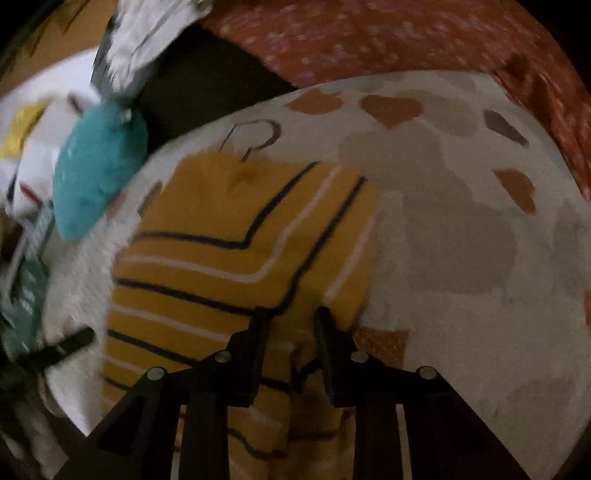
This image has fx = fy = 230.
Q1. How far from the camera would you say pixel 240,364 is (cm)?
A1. approximately 7.6 cm

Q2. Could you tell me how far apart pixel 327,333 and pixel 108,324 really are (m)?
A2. approximately 0.171 m

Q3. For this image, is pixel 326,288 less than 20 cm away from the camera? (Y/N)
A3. Y

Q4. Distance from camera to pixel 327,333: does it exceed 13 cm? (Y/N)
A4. N

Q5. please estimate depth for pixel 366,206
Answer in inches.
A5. approximately 6.1 in

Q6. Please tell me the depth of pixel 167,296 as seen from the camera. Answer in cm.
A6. approximately 13.8 cm

